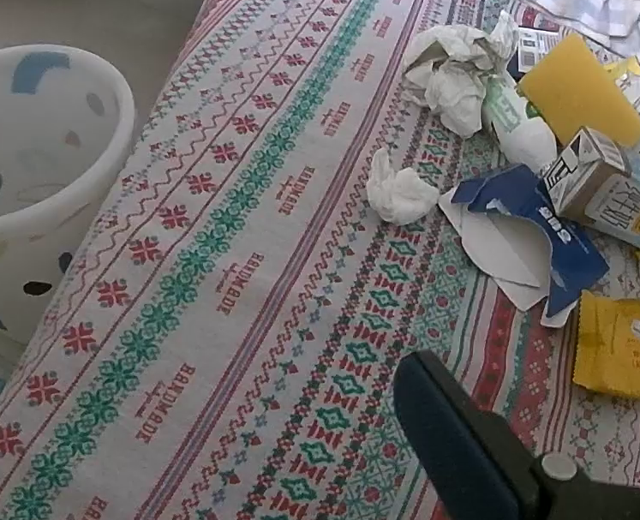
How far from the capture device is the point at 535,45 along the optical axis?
0.40 m

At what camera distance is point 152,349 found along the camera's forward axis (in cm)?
22.4

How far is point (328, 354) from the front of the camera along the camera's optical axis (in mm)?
244

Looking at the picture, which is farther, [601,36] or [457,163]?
[601,36]

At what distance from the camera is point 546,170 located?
1.040 ft

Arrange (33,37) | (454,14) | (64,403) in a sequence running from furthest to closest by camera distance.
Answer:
(33,37) → (454,14) → (64,403)

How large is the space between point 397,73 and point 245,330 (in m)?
0.24

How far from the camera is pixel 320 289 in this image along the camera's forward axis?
0.858 feet

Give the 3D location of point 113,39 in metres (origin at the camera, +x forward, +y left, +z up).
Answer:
(0.825, 0.353, 0.393)

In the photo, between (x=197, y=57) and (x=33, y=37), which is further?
(x=33, y=37)

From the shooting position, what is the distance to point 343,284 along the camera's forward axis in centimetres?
26.8

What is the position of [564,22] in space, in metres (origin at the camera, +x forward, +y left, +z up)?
(0.476, -0.274, 0.232)

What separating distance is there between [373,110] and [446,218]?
9.4 centimetres

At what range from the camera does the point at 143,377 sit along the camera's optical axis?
0.22m

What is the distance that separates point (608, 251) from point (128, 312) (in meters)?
0.31

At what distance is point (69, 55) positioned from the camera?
1.098ft

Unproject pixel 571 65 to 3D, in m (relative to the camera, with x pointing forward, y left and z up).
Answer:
(0.315, -0.180, 0.122)

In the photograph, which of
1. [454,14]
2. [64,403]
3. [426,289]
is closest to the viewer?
[64,403]

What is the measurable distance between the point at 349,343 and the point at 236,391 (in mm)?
58

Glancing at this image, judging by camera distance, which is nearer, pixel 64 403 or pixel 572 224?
pixel 64 403

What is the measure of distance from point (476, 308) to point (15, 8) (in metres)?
1.02

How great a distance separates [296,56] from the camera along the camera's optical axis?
1.210 ft

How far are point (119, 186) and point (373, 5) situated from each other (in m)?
0.30
